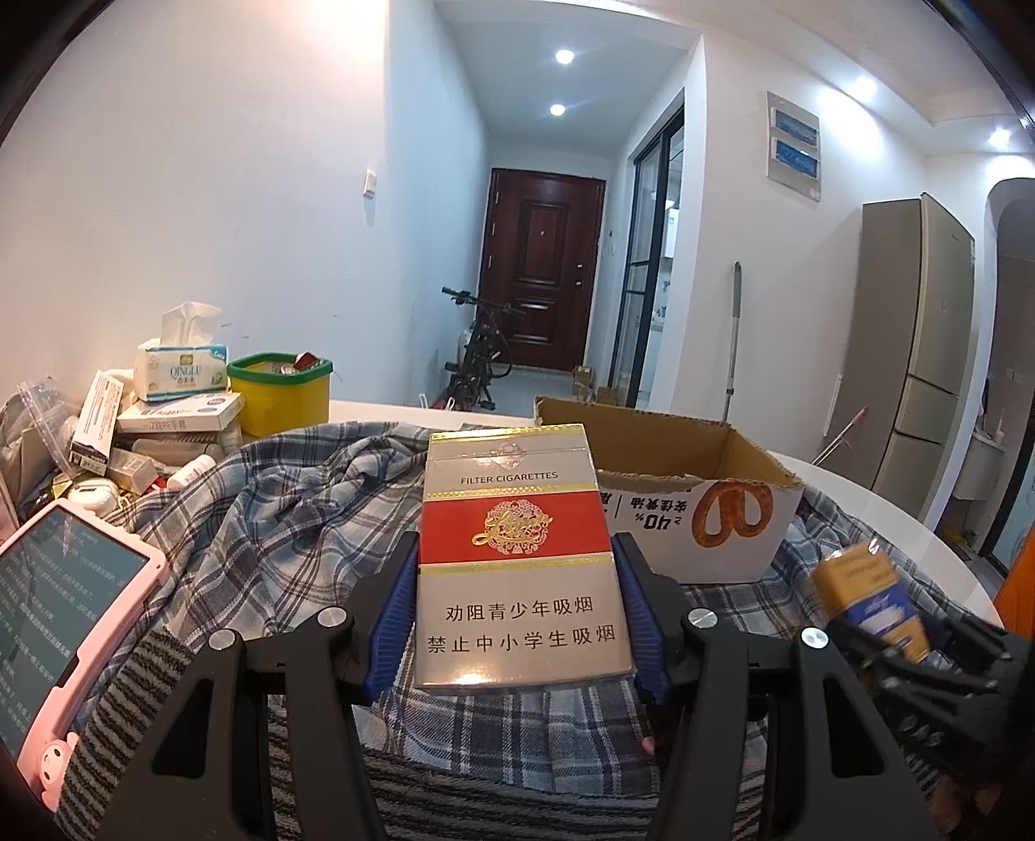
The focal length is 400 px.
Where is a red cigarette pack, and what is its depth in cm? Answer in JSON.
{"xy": [521, 563], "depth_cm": 10.4}
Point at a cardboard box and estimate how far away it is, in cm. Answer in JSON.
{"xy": [673, 492], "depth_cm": 24.9}
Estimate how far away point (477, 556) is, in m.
0.106
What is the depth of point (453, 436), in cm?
13.6
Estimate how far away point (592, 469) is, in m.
0.125
